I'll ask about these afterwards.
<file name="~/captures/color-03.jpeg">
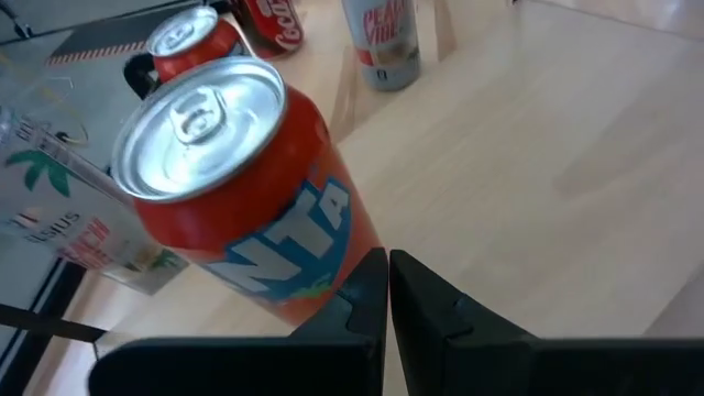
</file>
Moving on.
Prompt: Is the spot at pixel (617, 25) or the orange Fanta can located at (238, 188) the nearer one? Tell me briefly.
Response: The orange Fanta can located at (238, 188), I think.

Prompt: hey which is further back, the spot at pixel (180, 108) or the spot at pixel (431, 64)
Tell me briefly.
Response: The spot at pixel (431, 64) lies farther out.

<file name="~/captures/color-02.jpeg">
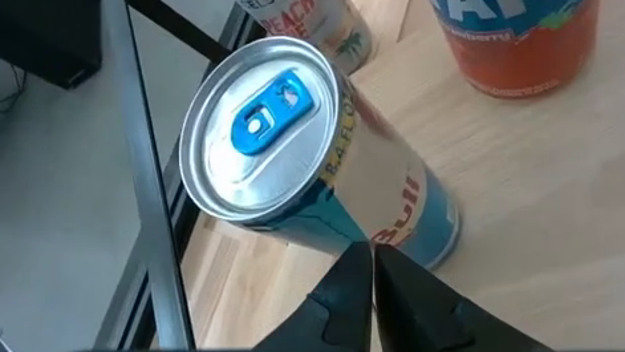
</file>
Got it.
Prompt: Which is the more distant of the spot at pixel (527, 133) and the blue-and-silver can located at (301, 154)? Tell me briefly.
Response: The spot at pixel (527, 133).

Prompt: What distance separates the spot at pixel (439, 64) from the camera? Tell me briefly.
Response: It's about 24.2 cm away.

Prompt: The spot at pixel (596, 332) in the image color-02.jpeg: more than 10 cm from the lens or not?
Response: yes

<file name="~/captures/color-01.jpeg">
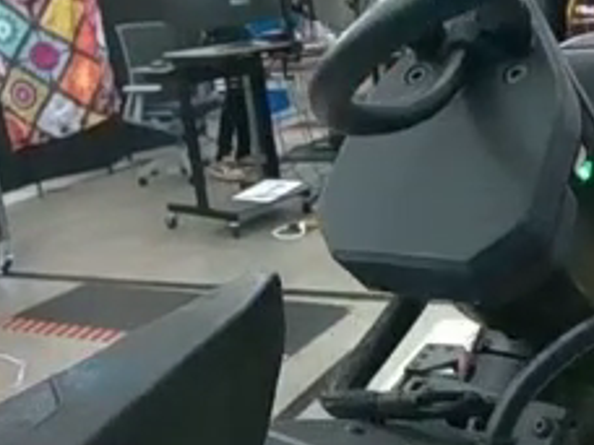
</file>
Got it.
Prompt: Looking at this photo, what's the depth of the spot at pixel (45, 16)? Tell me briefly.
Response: Its depth is about 581.1 cm.

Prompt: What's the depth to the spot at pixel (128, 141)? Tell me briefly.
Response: Close to 618.9 cm.

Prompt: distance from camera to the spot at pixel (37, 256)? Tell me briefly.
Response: It's roughly 458.8 cm from the lens.

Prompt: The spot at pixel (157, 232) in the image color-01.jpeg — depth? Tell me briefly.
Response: Somewhere near 468.8 cm.

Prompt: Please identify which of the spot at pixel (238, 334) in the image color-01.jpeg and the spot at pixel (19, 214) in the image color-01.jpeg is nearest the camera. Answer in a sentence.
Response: The closer one is the spot at pixel (238, 334) in the image color-01.jpeg.

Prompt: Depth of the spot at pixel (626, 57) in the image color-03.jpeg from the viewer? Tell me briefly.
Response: Its depth is about 22.9 cm.

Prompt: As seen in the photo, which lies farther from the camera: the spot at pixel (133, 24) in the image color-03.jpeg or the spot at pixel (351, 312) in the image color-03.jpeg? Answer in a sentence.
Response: The spot at pixel (133, 24) in the image color-03.jpeg sits farther back.

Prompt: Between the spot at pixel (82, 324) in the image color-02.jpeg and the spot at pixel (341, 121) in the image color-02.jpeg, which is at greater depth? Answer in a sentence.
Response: The spot at pixel (82, 324) in the image color-02.jpeg is more distant.

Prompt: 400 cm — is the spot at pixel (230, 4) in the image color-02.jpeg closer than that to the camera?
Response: yes

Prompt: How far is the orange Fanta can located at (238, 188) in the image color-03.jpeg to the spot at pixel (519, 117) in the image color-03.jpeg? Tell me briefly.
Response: Estimated: 19.5 cm.

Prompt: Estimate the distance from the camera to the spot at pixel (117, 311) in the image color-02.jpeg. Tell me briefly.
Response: 162.0 cm or so.

